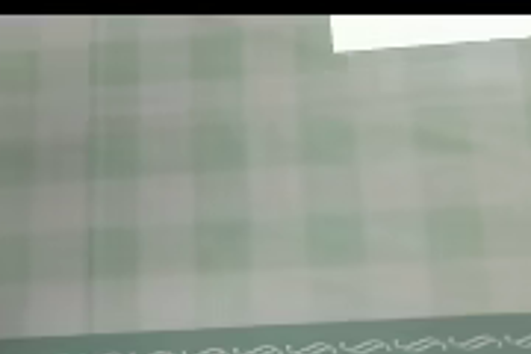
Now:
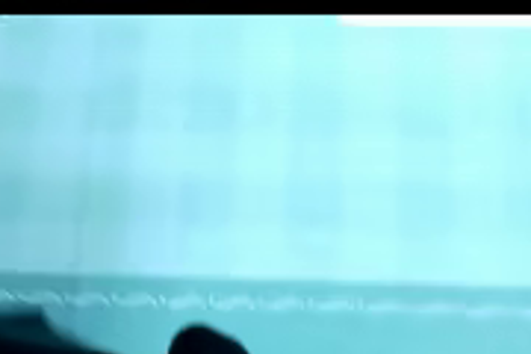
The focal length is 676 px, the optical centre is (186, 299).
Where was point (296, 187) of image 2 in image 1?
[318, 221]
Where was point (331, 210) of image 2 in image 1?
[359, 243]
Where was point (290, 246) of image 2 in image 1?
[318, 284]
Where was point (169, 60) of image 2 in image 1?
[172, 100]
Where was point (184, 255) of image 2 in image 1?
[203, 303]
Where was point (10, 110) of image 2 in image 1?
[10, 166]
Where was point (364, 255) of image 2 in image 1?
[400, 288]
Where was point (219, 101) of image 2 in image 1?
[229, 138]
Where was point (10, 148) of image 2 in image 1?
[12, 205]
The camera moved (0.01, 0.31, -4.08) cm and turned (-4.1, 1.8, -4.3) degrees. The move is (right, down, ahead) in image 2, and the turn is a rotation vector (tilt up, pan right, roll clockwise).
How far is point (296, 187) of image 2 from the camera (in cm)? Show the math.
Same point in image 1: (318, 221)
Lens distortion: small
With the camera's turn undone = (318, 221) rotated by (4.1, -1.8, 4.3) degrees = (305, 182)
Shift in x = 305 − 296 = 9 px, too small to triangulate
Depth ≈ 52.8 cm
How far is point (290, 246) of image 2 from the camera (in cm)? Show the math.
Same point in image 1: (318, 284)
Lens distortion: small
With the camera's turn undone = (318, 284) rotated by (4.1, -1.8, 4.3) degrees = (299, 245)
Shift in x = 299 − 290 = 9 px, too small to triangulate
Depth ≈ 51.7 cm
